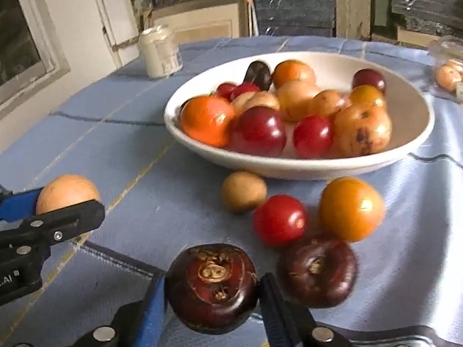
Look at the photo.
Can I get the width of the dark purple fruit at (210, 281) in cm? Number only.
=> 3.6
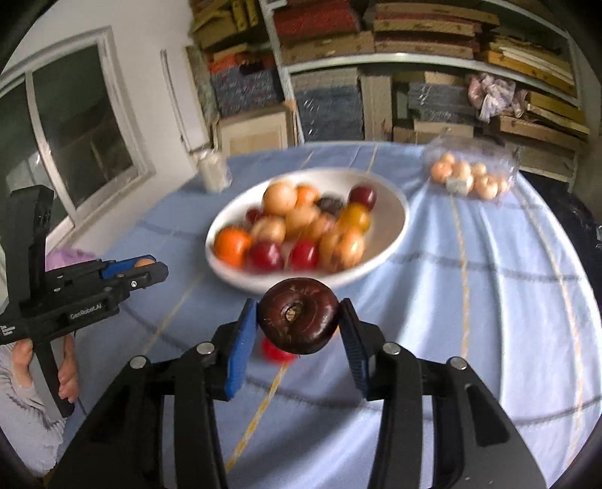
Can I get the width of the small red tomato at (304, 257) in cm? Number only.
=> 2.8
